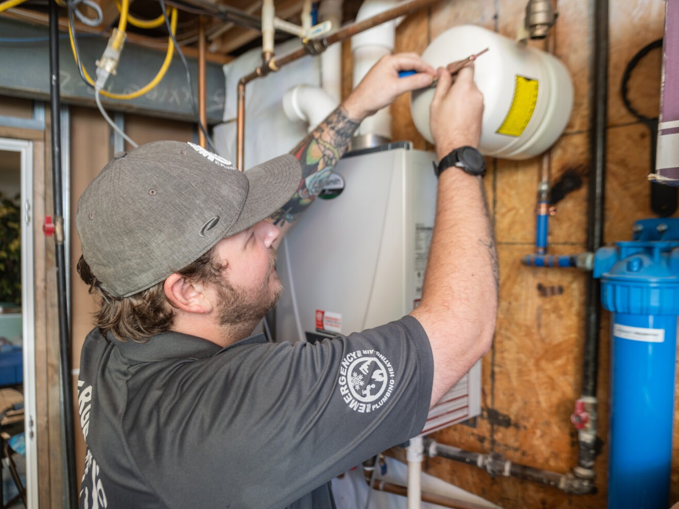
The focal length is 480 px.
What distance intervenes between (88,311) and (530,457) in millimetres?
1708

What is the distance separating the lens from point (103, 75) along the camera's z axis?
1.30 m

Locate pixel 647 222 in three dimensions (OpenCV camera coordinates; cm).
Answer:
(60, -6, 94)

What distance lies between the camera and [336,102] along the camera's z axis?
57.7 inches

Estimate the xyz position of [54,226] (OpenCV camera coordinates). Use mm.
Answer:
(-915, -91, 1515)

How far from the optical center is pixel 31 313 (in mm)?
1834

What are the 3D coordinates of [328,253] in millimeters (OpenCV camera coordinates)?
(-31, -4, 1294)

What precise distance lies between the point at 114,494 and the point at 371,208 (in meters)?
0.77

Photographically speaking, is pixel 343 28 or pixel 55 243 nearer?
pixel 343 28

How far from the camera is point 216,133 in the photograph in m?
2.10

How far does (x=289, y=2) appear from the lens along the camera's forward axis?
5.05 ft

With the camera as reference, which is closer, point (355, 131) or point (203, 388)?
point (203, 388)

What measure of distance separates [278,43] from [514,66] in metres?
1.14

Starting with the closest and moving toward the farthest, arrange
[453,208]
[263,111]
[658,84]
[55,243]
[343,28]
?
[453,208] → [658,84] → [343,28] → [55,243] → [263,111]

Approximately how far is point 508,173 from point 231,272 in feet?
2.58

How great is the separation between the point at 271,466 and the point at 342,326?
648mm

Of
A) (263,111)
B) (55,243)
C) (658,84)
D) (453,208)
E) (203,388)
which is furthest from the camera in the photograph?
(263,111)

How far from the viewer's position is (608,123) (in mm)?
1052

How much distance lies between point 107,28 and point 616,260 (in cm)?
162

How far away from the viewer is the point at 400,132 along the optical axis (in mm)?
1473

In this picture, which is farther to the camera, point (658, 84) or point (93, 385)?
point (658, 84)

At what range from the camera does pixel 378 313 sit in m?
1.16

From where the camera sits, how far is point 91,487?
2.47 feet
